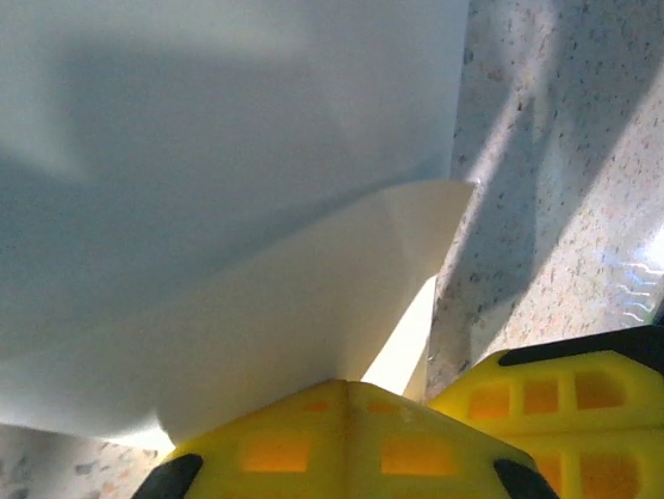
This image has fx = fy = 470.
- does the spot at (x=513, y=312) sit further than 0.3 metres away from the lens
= No
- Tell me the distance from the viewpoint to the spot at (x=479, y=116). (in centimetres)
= 10.1
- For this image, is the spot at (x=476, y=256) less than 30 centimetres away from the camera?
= Yes
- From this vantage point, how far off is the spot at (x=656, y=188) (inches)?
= 9.1
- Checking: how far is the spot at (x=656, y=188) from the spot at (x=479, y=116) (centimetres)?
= 18.5
